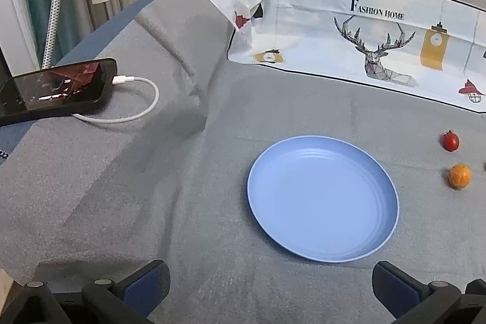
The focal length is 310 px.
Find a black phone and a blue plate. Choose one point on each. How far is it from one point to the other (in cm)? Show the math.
Black phone: pixel (77, 88), depth ~ 25.2 cm
Blue plate: pixel (320, 196), depth ~ 40.0 cm
Gap across the image ~ 27.5 cm
Depth gap = 40.0 - 25.2 = 14.8 cm
Total distance = sqrt(gap across the image**2 + depth gap**2) = sqrt(27.5**2 + 14.8**2) = 31.2 cm
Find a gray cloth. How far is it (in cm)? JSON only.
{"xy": [92, 202], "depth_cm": 23.1}
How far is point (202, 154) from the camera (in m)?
0.44
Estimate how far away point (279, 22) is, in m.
0.64
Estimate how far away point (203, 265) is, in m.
0.34
